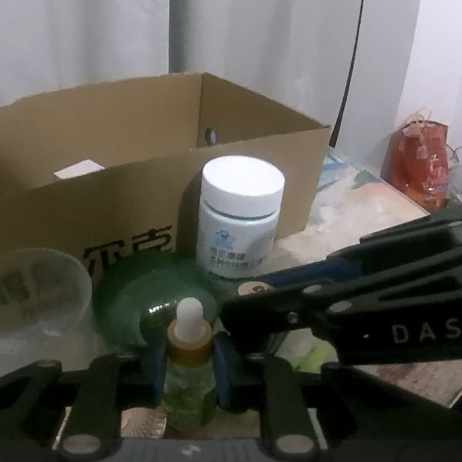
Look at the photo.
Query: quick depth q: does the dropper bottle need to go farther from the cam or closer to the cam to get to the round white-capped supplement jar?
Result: farther
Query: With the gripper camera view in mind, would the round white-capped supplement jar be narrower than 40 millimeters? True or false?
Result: false
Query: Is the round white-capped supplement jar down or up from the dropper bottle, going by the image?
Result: up
